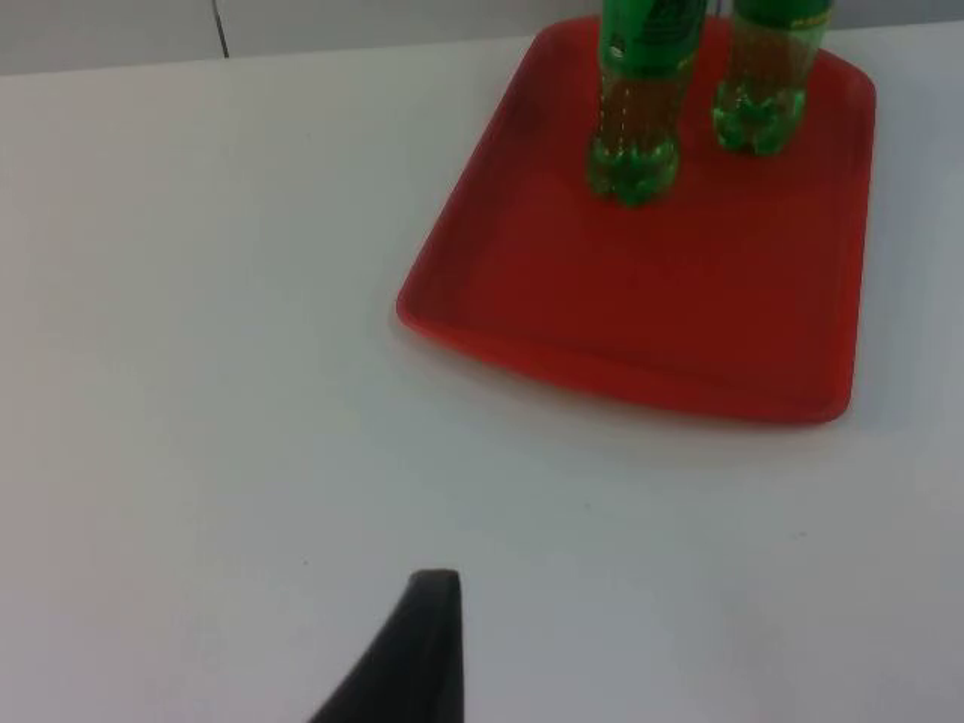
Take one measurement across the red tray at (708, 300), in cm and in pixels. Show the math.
Actual size ≈ 25.6 cm
Edge pixels: (461, 179), (863, 241)
Apparent size = √((863 - 461)² + (241 - 179)²) = 407 px
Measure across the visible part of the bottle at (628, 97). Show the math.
Actual size ≈ 4.9 cm
Edge pixels: (600, 95), (681, 103)
Apparent size = √((681 - 600)² + (103 - 95)²) = 81 px
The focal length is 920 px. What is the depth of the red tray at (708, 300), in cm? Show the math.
Distance from the camera = focal length · actual size / apparent size = 920 · 25.6 / 407 = 57.9 cm
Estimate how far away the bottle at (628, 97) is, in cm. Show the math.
Distance from the camera = focal length · actual size / apparent size = 920 · 4.9 / 81 = 55.7 cm
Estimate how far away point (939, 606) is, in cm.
43.0
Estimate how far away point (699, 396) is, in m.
0.482
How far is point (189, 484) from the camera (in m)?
0.471
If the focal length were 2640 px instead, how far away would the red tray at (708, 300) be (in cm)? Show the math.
Distance from the camera = focal length · actual size / apparent size = 2640 · 25.6 / 407 = 166.1 cm
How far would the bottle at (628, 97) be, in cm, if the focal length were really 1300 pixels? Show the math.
Distance from the camera = focal length · actual size / apparent size = 1300 · 4.9 / 81 = 78.6 cm
